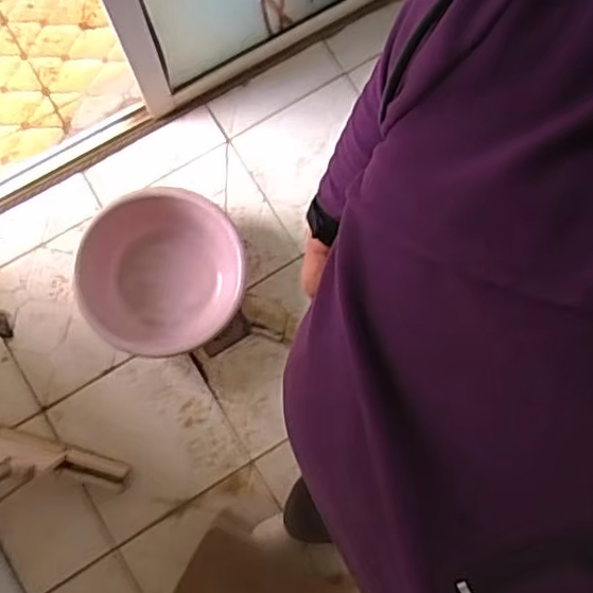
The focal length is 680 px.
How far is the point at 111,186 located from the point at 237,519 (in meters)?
0.73

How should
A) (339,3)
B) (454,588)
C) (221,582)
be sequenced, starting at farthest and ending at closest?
(339,3)
(221,582)
(454,588)

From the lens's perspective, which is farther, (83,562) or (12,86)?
(12,86)

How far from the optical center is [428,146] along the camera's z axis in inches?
10.04

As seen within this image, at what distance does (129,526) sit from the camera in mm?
1352

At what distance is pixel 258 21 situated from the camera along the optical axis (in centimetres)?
136.2

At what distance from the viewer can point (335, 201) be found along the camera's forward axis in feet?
1.86

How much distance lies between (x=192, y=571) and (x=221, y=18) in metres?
0.99

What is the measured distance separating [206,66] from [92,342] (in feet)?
2.04

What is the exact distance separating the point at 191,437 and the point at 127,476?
141mm

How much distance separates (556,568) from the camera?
0.823 feet

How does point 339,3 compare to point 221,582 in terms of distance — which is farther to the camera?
point 339,3

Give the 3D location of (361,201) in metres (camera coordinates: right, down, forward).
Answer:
(0.029, -0.043, 0.302)

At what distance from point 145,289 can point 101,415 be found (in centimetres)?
26.9

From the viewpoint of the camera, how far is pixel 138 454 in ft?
4.48

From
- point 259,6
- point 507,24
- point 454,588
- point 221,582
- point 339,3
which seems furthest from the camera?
point 339,3

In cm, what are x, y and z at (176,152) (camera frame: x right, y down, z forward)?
(-26.0, -31.3, 145.7)

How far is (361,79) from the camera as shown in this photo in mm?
1503

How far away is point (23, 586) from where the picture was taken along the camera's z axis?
130.9 cm

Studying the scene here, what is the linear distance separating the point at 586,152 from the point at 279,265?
1.24 metres

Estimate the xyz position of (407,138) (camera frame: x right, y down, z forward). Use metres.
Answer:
(0.044, -0.062, 0.265)

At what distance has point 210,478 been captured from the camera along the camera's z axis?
4.480 feet

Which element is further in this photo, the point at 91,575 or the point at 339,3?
the point at 339,3
